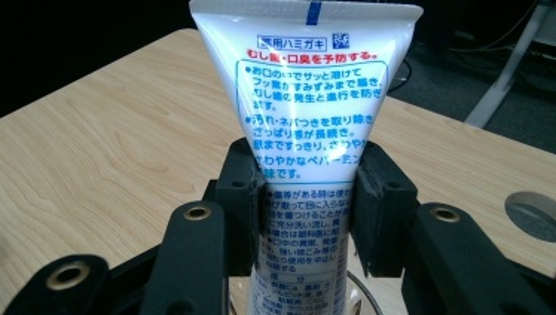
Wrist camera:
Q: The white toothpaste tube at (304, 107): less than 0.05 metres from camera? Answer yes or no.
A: no
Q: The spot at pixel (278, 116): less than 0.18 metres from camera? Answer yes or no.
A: yes
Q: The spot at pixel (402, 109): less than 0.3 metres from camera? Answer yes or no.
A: no
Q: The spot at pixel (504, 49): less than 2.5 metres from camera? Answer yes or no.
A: yes
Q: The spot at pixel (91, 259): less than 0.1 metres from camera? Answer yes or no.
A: yes
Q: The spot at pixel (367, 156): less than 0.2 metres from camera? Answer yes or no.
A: yes
